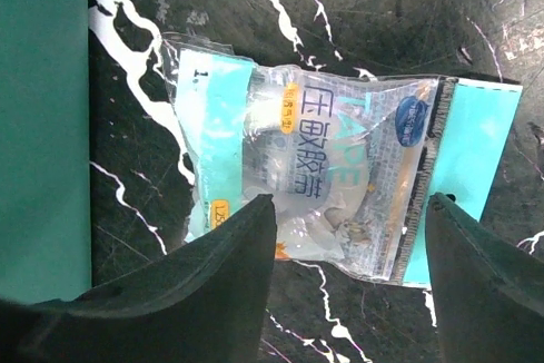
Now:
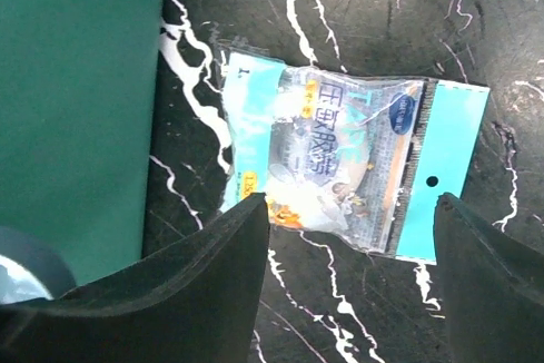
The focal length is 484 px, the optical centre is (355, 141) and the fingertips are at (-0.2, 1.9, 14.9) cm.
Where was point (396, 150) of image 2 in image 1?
[403, 166]
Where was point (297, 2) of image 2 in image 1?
out of view
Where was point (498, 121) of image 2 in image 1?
[536, 122]
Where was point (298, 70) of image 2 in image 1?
[273, 70]
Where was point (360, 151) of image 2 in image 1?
[358, 171]
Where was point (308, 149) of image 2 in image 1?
[292, 169]
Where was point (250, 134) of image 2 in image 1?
[216, 154]
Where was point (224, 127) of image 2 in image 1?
[183, 128]
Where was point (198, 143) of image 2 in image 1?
[151, 146]
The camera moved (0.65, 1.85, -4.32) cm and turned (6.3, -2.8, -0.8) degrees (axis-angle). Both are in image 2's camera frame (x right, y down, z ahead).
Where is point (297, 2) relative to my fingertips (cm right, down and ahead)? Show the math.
In image 1: out of view, so can't triangulate
Estimated depth ≈ 18.1 cm
Right of the camera = (x - centre x) × depth / focal length = (297 - 355) × 18.1 / 484 = -2.2 cm
Down from the camera = (y - centre y) × depth / focal length = (2 - 141) × 18.1 / 484 = -5.2 cm
From the fingertips = (right, down, depth) - fingertips = (-2.2, -5.2, 18.1) - (-0.2, 1.9, 14.9) = (-2.0, -7.1, 3.2) cm
Between the fingers? no
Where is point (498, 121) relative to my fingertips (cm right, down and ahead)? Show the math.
In image 1: (536, 122)
Lens distortion: small
With the camera's turn undone = (536, 122) rotated by (-6.3, 2.8, 0.8) degrees = (564, 178)
Disparity in x = 564 - 498 = 66 px
Pixels from centre = 564 - 355 = 209 px
Depth = (focal length × move right - pixels from centre × move ahead) / disparity = (484 × 0.65 - 209 × (-4.32)) / 66 = (314.6 - (-902.88)) / 66 = 1217.48 / 66 = 18.4 cm
Right of the camera = (x - centre x) × depth / focal length = (498 - 355) × 18.4 / 484 = 5.4 cm
Down from the camera = (y - centre y) × depth / focal length = (121 - 141) × 18.4 / 484 = -0.8 cm
From the fingertips = (right, down, depth) - fingertips = (5.4, -0.8, 18.4) - (-0.2, 1.9, 14.9) = (5.6, -2.7, 3.5) cm
Between the fingers? no
